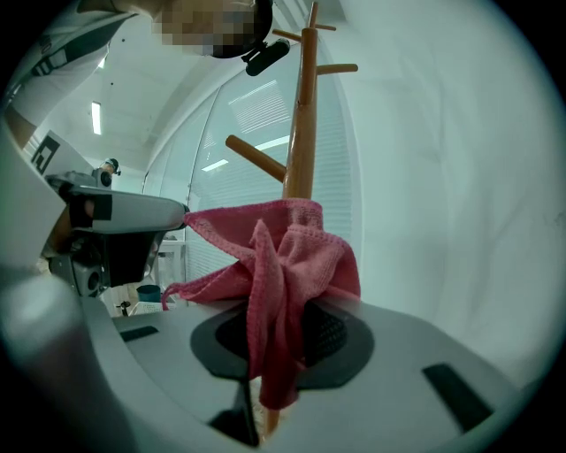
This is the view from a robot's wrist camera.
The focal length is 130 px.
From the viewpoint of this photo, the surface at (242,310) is 2.9 inches away.
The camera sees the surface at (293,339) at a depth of 3.4 inches.
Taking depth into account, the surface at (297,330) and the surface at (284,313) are 0.7 inches apart.
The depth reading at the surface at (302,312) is 3.6 inches.
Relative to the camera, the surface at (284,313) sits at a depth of 3.6 inches.
